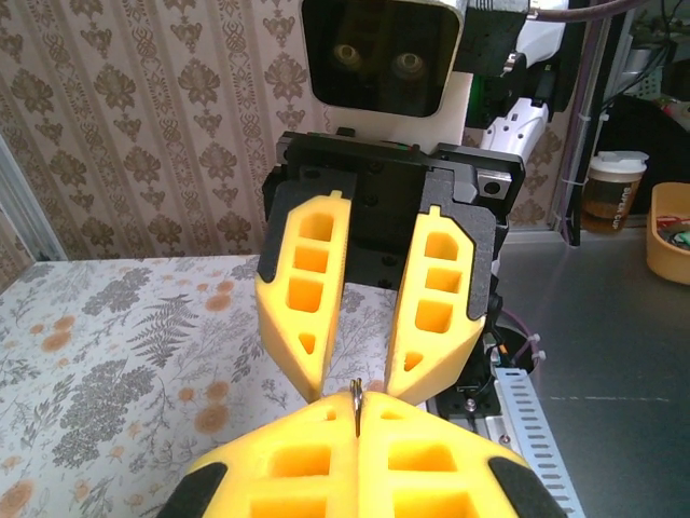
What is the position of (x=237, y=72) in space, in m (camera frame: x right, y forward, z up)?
(-0.175, 0.660, 0.295)

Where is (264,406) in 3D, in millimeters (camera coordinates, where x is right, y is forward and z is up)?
(-102, 509, -178)

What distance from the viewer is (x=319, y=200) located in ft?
0.47

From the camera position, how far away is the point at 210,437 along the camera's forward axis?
0.48 meters

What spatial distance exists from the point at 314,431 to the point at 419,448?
0.02 metres

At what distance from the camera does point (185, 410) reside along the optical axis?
0.51 meters

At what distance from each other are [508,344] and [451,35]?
0.53m

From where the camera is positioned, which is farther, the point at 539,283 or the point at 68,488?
the point at 539,283

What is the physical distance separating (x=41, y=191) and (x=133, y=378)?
1.573 feet

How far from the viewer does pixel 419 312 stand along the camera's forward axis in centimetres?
13.0

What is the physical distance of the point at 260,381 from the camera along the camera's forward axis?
54.1cm

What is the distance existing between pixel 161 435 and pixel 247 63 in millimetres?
540

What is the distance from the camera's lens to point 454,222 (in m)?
0.14

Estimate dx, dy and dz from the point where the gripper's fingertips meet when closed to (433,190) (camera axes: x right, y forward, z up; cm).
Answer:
(2.8, 5.2, 5.8)

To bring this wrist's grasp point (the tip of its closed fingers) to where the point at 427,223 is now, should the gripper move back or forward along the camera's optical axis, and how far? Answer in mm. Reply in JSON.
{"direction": "forward", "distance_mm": 45}

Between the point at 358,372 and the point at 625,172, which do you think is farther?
the point at 625,172

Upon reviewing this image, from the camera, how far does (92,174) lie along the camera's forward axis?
0.77 m

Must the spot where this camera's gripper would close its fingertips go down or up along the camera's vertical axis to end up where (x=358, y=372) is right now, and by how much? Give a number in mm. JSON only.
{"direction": "down", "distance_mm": 112}

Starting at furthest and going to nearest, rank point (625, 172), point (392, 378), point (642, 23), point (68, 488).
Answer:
point (625, 172) > point (642, 23) > point (68, 488) > point (392, 378)

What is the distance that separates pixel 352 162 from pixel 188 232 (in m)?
0.76

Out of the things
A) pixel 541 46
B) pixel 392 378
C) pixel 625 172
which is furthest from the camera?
pixel 625 172

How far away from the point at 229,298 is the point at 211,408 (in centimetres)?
21.1

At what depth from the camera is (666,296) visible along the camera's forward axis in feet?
2.04

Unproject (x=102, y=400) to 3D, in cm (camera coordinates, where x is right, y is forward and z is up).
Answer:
(-31.2, 52.7, -17.9)

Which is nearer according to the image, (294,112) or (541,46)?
(541,46)

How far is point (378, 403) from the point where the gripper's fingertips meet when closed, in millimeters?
12

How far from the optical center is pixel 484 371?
0.52 meters
